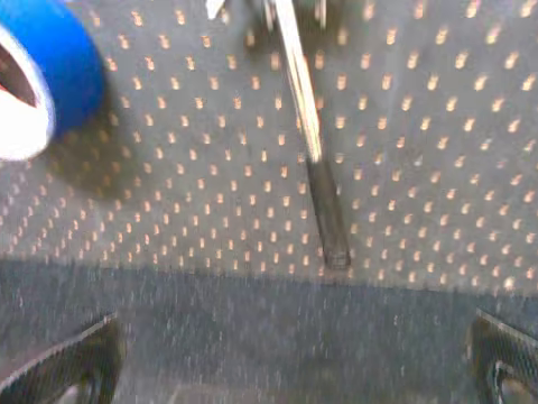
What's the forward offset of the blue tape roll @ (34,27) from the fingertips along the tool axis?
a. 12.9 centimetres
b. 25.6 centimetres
a.
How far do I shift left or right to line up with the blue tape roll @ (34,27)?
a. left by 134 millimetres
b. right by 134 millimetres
a.
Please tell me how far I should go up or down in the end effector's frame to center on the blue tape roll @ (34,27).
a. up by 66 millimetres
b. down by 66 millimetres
a.
